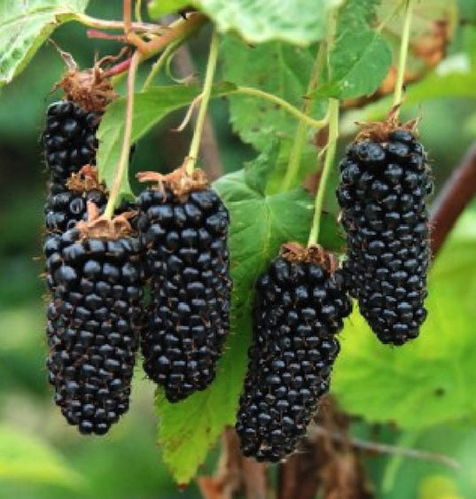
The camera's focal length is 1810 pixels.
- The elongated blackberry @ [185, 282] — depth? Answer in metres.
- about 0.353m
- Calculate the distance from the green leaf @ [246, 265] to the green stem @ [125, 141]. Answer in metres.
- about 0.049m
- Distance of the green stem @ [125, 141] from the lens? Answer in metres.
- about 0.357m
